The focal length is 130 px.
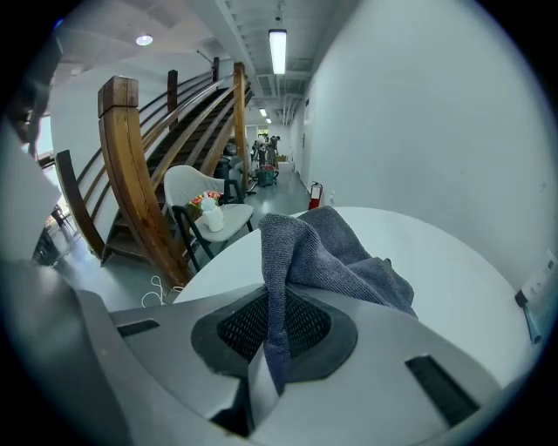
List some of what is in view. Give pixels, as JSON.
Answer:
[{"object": "table", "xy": [452, 287]}, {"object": "cloth", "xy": [331, 253]}]

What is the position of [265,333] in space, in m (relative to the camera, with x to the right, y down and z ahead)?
(-0.011, 0.093, 0.087)

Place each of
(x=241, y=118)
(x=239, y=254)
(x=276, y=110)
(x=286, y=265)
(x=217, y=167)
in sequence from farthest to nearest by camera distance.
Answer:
(x=276, y=110)
(x=241, y=118)
(x=217, y=167)
(x=239, y=254)
(x=286, y=265)

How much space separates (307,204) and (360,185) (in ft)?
4.439

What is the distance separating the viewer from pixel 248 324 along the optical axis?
70 millimetres

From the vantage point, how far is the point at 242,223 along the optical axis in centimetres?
79.3

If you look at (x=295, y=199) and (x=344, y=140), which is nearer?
(x=344, y=140)

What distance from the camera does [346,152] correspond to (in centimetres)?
93.2

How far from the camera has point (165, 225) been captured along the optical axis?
2.047ft

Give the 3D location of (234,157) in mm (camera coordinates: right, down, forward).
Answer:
(-641, -915, 1765)

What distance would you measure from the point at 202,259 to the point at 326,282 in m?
1.253

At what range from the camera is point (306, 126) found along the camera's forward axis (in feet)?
7.760

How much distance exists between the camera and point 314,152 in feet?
6.249

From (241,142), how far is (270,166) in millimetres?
865

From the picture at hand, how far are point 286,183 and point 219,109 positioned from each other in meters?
2.059

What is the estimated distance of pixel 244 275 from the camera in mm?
131

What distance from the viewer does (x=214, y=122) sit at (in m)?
1.152

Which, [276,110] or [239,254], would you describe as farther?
[276,110]
